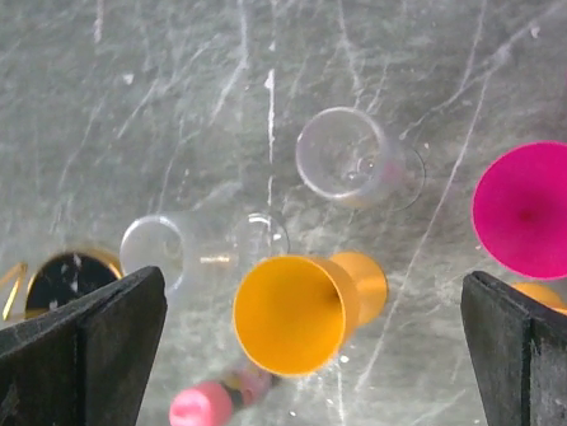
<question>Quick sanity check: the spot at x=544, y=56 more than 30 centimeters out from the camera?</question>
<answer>yes</answer>
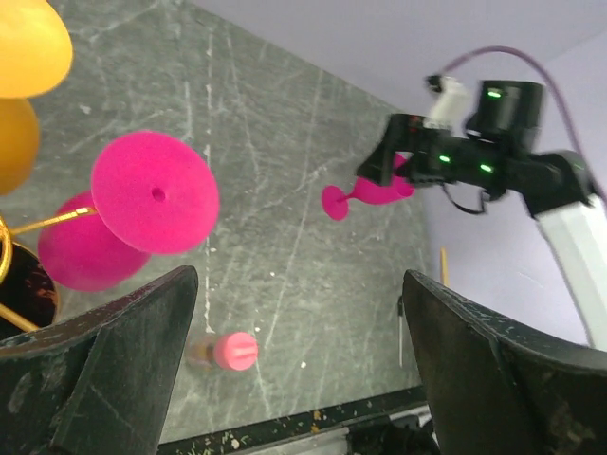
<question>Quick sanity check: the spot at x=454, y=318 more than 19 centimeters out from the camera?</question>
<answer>no</answer>
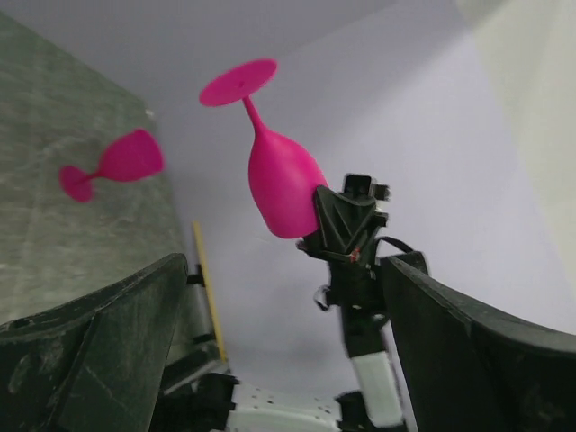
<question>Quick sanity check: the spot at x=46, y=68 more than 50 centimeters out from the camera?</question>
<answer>yes</answer>
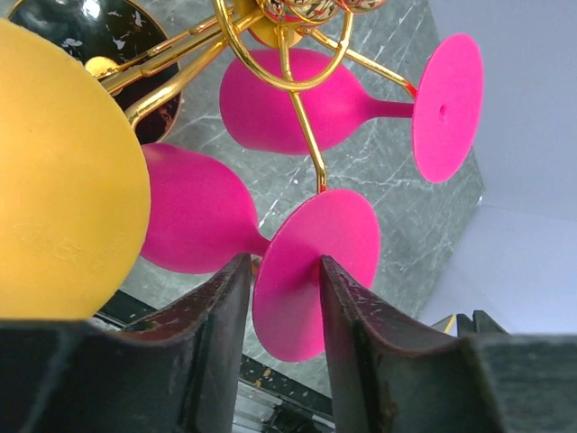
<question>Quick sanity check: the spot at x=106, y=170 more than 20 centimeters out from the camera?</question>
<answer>no</answer>
